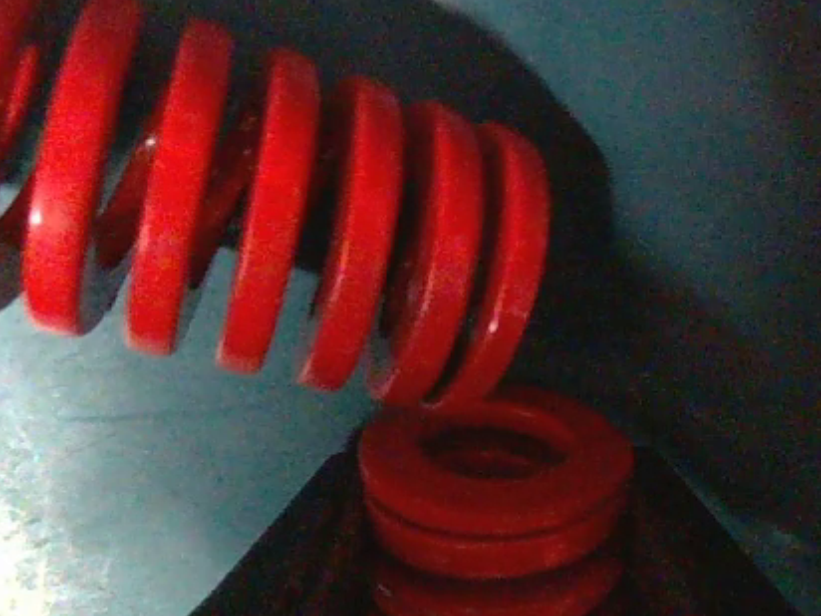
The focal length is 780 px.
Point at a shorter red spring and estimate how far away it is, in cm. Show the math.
Location: (495, 501)
Edges: (381, 546), (618, 541)
Size in pixels = √((618 - 381)² + (546 - 541)²) = 237 px
True size ≈ 2.4 cm
Distance = focal length · true size / size in pixels = 780 · 2.4 / 237 = 7.9 cm
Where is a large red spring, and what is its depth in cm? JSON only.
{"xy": [433, 268], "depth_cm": 6.1}
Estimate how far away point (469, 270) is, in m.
0.06
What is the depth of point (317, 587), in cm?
6.5
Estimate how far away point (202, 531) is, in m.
0.09
